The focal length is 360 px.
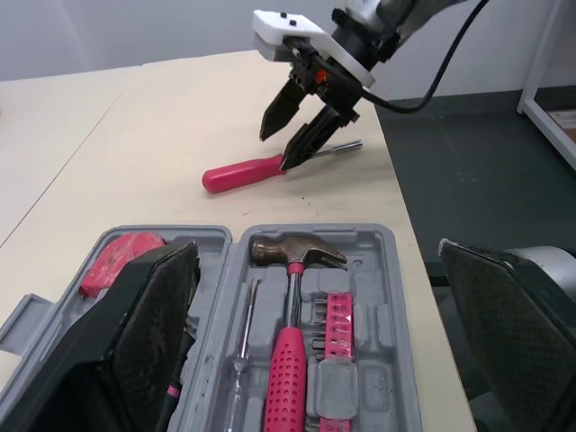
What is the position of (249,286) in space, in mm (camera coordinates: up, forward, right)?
(-52, 262, -29)

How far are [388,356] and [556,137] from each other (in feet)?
5.260

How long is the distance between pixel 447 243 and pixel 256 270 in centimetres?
19.0

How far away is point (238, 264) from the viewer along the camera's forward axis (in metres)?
0.269

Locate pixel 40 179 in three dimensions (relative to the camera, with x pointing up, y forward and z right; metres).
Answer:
(0.045, 0.427, -0.304)

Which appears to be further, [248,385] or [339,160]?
[339,160]

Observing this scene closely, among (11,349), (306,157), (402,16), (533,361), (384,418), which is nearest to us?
(533,361)

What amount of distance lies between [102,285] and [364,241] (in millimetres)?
205

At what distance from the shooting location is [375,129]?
407 millimetres

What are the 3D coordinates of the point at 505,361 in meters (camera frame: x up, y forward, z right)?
(-0.030, 0.073, 0.045)

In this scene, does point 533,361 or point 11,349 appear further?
point 11,349

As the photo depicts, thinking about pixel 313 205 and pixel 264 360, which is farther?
pixel 313 205

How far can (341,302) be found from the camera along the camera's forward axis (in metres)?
0.235

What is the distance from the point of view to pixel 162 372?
0.239ft

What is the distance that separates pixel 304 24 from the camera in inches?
10.84

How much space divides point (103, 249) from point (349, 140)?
27.0 cm

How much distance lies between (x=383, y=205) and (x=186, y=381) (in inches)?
8.38

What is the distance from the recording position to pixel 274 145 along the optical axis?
406 mm

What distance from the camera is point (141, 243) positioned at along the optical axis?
293mm

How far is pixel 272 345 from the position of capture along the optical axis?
22.4 cm

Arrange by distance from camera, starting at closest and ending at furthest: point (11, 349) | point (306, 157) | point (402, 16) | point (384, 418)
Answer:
point (384, 418), point (11, 349), point (402, 16), point (306, 157)

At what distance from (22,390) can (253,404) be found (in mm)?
147

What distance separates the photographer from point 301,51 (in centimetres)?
26.6
